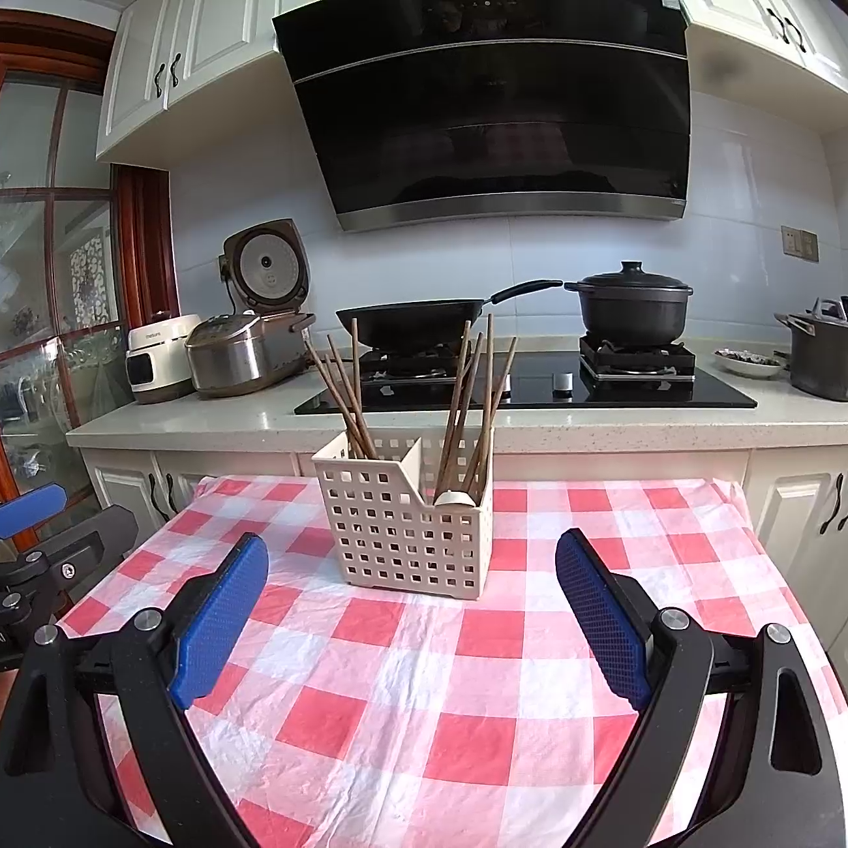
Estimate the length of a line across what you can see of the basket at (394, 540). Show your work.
True size ≈ 15.8 cm
Edges: (401, 589), (403, 429)
Apparent size = √((403 − 401)² + (589 − 429)²) = 160 px
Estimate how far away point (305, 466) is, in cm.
64.7
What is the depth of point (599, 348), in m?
0.69
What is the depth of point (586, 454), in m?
0.52
